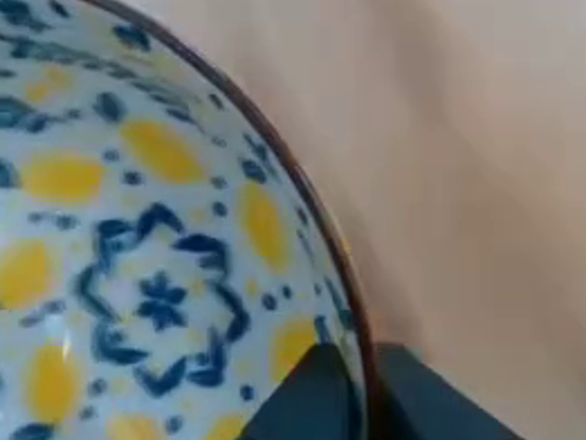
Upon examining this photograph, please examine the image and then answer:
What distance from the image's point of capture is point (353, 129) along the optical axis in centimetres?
19.6

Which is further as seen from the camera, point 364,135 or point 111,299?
point 364,135

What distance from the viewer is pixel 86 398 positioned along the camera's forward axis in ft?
0.532

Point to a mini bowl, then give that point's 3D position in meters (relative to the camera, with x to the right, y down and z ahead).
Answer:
[32,292], at (-0.059, 0.017, 0.164)

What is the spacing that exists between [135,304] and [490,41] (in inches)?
4.03

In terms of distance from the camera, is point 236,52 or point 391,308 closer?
point 391,308

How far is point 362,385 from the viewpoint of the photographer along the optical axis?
9.5 cm

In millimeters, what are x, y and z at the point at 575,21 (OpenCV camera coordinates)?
(63, -44, 163)

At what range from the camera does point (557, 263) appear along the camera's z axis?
16.9 centimetres

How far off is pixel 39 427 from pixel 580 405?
0.409ft

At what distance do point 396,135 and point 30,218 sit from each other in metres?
0.092

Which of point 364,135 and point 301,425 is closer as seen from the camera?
point 301,425

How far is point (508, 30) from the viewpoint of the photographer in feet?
0.563

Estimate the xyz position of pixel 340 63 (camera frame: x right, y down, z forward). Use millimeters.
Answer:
(13, -42, 197)

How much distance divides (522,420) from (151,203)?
0.103 m

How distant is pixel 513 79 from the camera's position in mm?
172

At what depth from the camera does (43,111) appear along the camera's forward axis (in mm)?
144

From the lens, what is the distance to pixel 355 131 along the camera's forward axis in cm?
19.6
